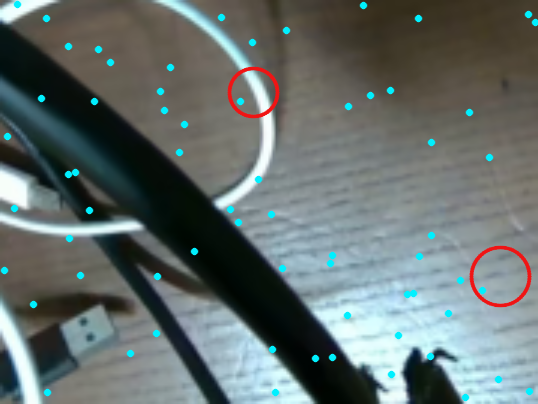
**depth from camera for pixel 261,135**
16.8 cm.

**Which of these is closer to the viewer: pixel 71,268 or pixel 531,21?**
Pixel 531,21.

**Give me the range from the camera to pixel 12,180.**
18.2 cm.

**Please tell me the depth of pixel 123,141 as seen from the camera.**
5.9 cm.

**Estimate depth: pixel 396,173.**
16.2 cm.

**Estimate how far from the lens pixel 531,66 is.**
14.8 cm.

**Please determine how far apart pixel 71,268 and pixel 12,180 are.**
2.9 cm.

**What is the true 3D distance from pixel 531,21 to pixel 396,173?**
5.0 cm.

